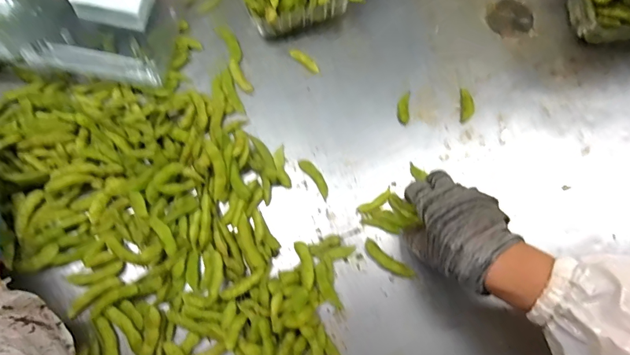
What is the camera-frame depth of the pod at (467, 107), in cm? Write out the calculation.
Opposite edges: (463, 88), (464, 123)
Real size parallel to the image plane ≈ 4.1 cm
Size in pixels = √((464 - 463)² + (123 - 88)²) = 35 px
Focal length ≈ 410 px
Depth = focal length · real size / size in pixels = 410 · 4.1 / 35 = 48.0 cm
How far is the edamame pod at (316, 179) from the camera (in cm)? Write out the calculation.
Opposite edges: (299, 160), (327, 197)
Real size parallel to the image plane ≈ 5.3 cm
Size in pixels = √((327 - 299)² + (197 - 160)²) = 46 px
Depth = focal length · real size / size in pixels = 410 · 5.3 / 46 = 47.2 cm
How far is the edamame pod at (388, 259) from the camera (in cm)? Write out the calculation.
Opposite edges: (365, 241), (413, 277)
Real size parallel to the image plane ≈ 6.3 cm
Size in pixels = √((413 - 365)² + (277 - 241)²) = 60 px
Depth = focal length · real size / size in pixels = 410 · 6.3 / 60 = 43.0 cm
